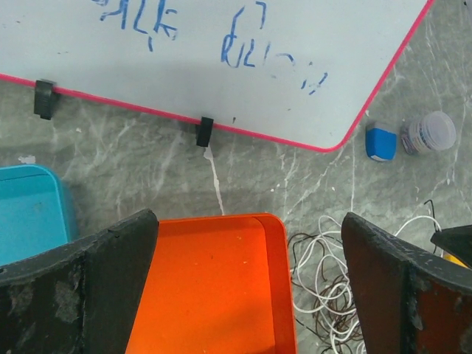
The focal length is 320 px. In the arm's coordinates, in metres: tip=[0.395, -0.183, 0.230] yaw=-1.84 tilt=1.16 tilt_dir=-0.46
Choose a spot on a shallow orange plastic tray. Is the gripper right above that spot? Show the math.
Shallow orange plastic tray: at (214, 310)
Spot straight below the gripper: (172, 237)
Offset right in the picture ≈ 0.051 m
Offset up in the picture ≈ -0.077 m
Picture right, in the arm's axes = (cos(yaw), sin(yaw)) = (cos(-1.84), sin(-1.84)) = (-0.266, -0.964)
Picture up, in the arm's axes = (-sin(yaw), cos(yaw)) = (0.964, -0.266)
Move = offset right × picture right + offset up × picture up = 0.051 × (-0.266, -0.964) + (-0.077) × (0.964, -0.266) = (-0.088, -0.029) m
Target = tip + move = (0.395, -0.183) + (-0.088, -0.029) = (0.307, -0.212) m
Distance to move = √((-0.088)² + (-0.029)²) = 0.093 m
Lined up (within 0.02 m)? 0.093 ≥ 0.02, so no
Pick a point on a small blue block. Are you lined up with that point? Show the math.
Small blue block: at (380, 136)
Spot straight below the gripper: (172, 237)
Offset right in the picture ≈ 0.280 m
Offset up in the picture ≈ 0.153 m
Picture right, in the arm's axes = (cos(yaw), sin(yaw)) = (cos(-1.84), sin(-1.84)) = (-0.266, -0.964)
Picture up, in the arm's axes = (-sin(yaw), cos(yaw)) = (0.964, -0.266)
Move = offset right × picture right + offset up × picture up = 0.280 × (-0.266, -0.964) + 0.153 × (0.964, -0.266) = (0.073, -0.311) m
Target = tip + move = (0.395, -0.183) + (0.073, -0.311) = (0.468, -0.494) m
Distance to move = √(0.073² + (-0.311)²) = 0.319 m
Lined up (within 0.02 m)? 0.319 ≥ 0.02, so no
